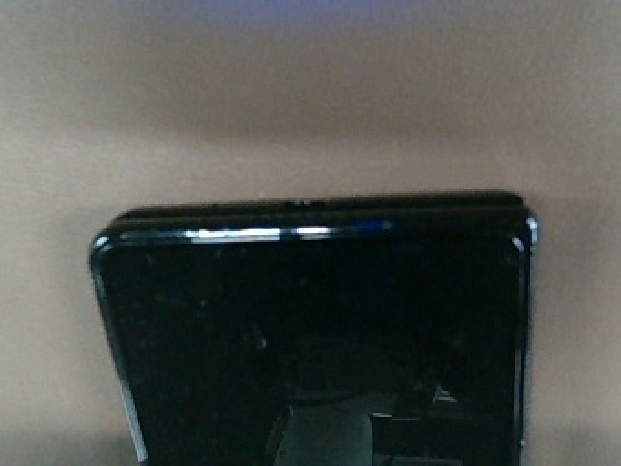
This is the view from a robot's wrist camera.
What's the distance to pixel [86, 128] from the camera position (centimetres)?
Roughly 11.5 cm
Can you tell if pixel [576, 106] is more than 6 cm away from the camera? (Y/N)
Y
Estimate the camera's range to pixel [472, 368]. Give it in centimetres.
Roughly 11.7 cm
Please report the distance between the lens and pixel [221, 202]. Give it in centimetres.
Roughly 11.8 cm
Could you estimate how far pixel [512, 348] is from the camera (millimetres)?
Roughly 114 mm
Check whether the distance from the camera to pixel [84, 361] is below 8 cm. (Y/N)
N
